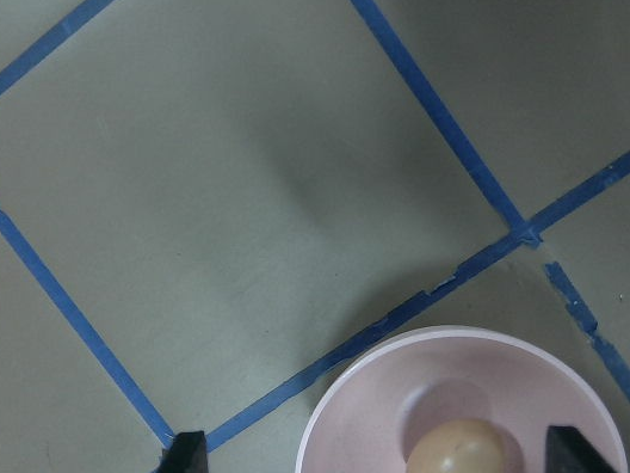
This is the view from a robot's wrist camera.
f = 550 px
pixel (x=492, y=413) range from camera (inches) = 11.5
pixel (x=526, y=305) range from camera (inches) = 11.6
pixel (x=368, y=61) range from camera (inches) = 11.3
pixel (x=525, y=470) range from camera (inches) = 11.0
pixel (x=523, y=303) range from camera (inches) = 11.6
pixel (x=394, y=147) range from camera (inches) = 11.4
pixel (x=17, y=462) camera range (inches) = 13.1
